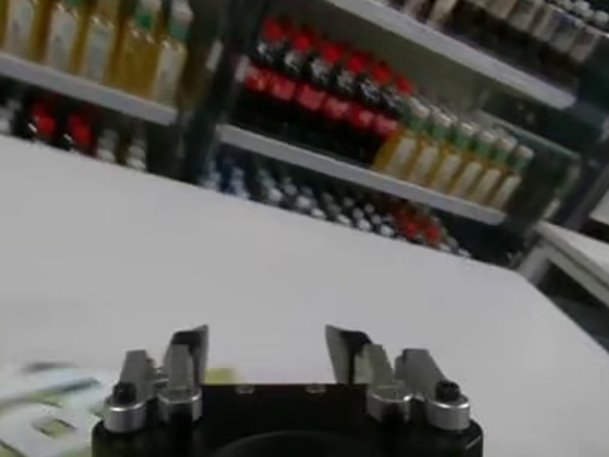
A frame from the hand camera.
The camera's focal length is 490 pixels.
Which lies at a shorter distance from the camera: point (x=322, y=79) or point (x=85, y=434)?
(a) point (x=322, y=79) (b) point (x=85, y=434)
(b) point (x=85, y=434)
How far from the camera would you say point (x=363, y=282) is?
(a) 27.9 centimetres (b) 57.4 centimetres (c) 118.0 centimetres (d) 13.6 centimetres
(b) 57.4 centimetres
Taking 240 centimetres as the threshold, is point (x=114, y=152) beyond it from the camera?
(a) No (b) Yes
(a) No
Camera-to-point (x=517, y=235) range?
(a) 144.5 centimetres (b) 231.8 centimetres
(a) 144.5 centimetres
